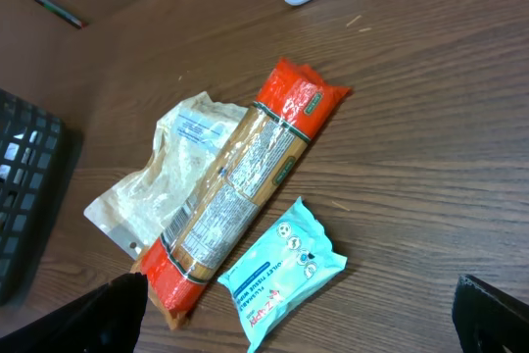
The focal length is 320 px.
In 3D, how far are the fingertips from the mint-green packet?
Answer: I'd put it at 18.5cm.
